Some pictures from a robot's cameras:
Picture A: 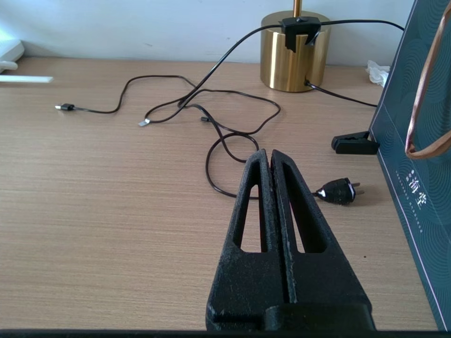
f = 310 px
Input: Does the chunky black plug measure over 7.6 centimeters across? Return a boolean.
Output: false
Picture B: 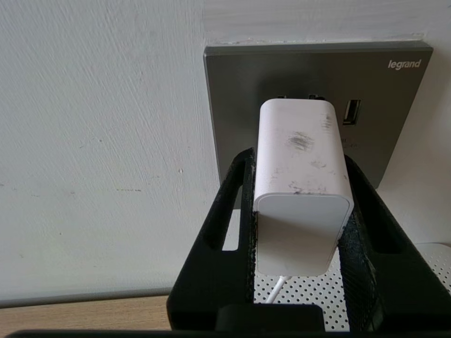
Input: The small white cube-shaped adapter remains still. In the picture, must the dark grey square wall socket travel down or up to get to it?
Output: down
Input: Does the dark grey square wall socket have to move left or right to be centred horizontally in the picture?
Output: left
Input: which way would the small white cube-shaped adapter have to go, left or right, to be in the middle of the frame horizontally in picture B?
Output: left
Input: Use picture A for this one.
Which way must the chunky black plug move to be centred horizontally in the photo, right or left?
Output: left
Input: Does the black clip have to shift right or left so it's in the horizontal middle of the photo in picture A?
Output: left
